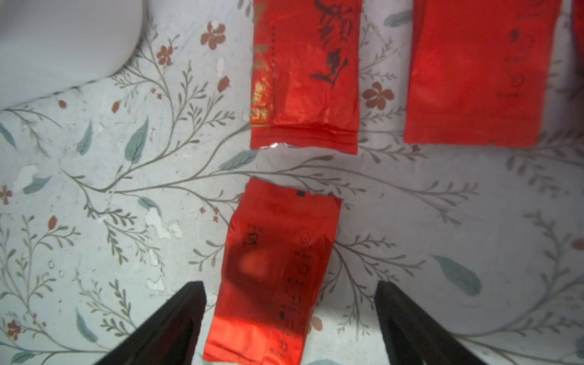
Query: Exercise: find the lateral displacement from the fingertips to the loose bag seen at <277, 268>. Answer in cm.
Result: Looks like 0.7 centimeters left.
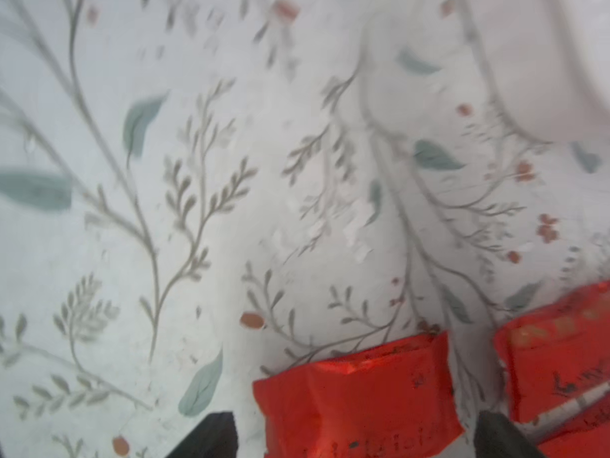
Query: Exercise: find the lateral displacement from the fingertips to the tea bag seen at <346, 396>. Answer in cm.
Result: Looks like 0.5 centimeters left.
